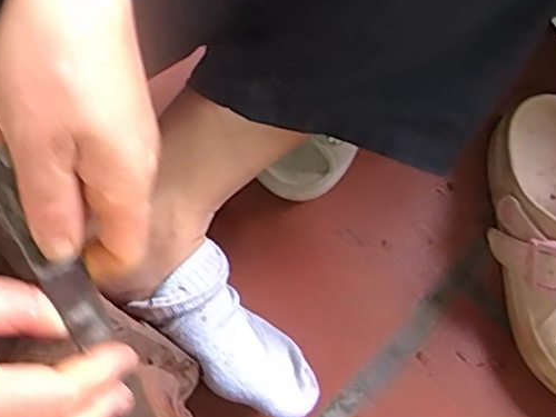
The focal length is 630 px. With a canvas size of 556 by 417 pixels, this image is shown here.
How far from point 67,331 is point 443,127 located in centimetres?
25.3

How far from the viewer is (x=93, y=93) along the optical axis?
0.223m

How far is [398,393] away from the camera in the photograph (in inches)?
19.20

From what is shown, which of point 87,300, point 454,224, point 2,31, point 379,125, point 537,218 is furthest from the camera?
point 454,224

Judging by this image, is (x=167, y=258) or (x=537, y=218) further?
(x=537, y=218)

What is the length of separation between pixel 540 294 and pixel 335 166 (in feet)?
0.577

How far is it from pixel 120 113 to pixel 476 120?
0.818 feet

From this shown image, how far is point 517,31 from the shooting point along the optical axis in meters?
0.378

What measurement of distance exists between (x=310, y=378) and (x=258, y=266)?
0.345 ft

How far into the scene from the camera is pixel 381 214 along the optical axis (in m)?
0.520

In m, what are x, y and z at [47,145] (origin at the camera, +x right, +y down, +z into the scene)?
(-0.082, -0.023, 0.221)

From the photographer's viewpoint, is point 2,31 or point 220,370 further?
point 220,370

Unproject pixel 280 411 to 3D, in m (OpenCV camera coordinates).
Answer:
(0.002, 0.136, 0.421)

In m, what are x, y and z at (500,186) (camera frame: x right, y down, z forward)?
(0.175, -0.017, 0.508)

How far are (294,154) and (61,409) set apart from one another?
0.295m

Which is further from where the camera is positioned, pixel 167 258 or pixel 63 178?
pixel 167 258

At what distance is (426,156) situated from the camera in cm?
39.8

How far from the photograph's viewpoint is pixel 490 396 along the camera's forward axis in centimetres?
49.4

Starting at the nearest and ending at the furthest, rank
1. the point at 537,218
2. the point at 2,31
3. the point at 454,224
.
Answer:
1. the point at 2,31
2. the point at 537,218
3. the point at 454,224

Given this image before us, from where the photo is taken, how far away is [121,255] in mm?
259

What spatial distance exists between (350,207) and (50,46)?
0.341 meters

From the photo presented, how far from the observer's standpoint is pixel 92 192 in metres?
0.244

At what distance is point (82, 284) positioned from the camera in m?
0.266
